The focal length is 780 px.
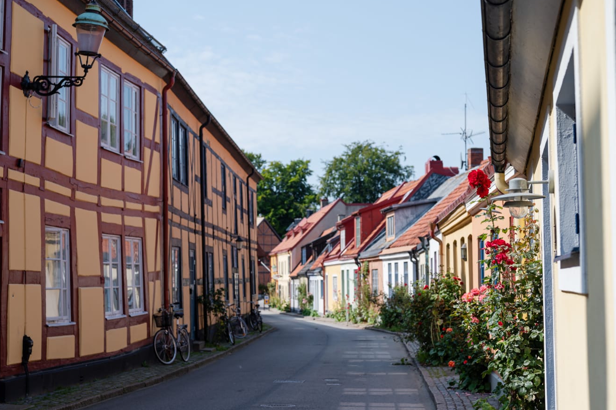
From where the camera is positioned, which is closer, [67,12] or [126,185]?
[67,12]

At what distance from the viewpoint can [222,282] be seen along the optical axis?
2652 cm

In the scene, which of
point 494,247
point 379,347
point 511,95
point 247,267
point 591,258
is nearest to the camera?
point 591,258

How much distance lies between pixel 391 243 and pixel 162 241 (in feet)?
59.6

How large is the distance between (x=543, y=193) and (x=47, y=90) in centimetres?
809

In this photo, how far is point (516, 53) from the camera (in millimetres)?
4680

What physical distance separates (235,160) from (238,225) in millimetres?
2718

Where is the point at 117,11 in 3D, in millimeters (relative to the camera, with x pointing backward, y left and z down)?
(-14244, 3483, -3535)

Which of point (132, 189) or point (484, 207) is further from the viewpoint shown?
point (132, 189)

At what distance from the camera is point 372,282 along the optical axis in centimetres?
3700

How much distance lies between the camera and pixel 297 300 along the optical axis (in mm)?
57541

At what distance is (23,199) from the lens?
1117cm

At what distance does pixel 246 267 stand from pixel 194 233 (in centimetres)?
1358

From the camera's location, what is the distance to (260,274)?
261 feet

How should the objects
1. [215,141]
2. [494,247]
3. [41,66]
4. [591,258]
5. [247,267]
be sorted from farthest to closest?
[247,267]
[215,141]
[41,66]
[494,247]
[591,258]

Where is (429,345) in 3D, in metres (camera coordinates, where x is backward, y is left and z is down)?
(-16.30, -2.54, 2.93)

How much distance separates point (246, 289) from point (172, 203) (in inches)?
651

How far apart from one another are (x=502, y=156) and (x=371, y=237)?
33.1 metres

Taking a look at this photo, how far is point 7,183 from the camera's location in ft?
35.1

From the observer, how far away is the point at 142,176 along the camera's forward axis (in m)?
16.2

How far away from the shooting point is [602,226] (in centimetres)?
282

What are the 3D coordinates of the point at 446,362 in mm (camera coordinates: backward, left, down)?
(-15499, -2758, 3121)

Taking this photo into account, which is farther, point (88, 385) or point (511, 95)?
point (88, 385)
